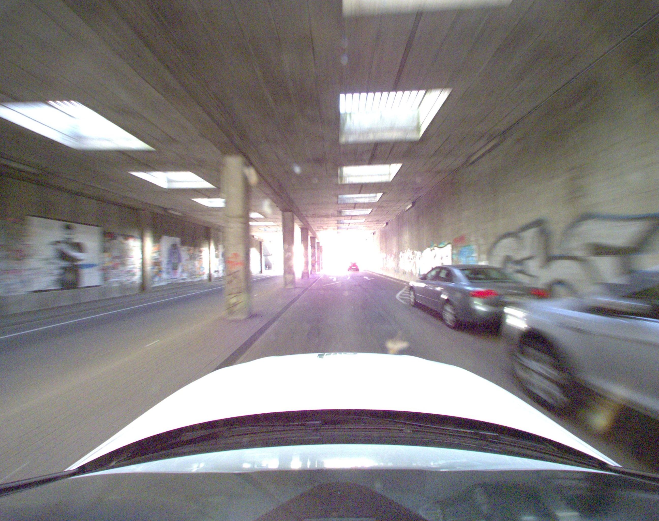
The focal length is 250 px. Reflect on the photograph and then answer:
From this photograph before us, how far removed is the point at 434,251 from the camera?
12032mm

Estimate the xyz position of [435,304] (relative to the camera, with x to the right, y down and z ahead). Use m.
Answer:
(2.57, 1.13, 6.26)

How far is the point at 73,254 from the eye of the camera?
33.0ft

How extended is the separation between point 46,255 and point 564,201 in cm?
1605

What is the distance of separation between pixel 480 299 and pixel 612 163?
3.16 m

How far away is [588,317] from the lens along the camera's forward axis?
211 cm

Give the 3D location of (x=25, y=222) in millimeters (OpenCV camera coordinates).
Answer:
(-10677, -1247, 8539)

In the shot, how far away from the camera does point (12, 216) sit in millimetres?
8196

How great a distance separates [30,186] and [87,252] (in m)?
2.94

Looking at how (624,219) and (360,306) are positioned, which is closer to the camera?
(624,219)

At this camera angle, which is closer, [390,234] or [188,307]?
[188,307]

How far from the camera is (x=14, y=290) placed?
8215 mm

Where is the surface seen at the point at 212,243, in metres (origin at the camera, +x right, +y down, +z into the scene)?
(-10.34, -1.28, 20.96)

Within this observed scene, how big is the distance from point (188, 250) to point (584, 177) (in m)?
20.2

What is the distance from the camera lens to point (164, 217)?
50.7 feet

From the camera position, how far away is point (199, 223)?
19011mm

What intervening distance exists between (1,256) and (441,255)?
52.3 feet

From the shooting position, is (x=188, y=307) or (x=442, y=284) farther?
(x=188, y=307)

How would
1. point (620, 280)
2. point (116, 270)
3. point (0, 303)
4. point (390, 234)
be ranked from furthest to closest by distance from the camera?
point (390, 234) > point (116, 270) > point (0, 303) > point (620, 280)

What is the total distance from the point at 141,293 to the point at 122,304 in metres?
3.06

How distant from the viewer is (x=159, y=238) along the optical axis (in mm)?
14883

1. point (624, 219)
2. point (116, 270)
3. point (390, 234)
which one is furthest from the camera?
point (390, 234)

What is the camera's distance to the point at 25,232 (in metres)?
8.50
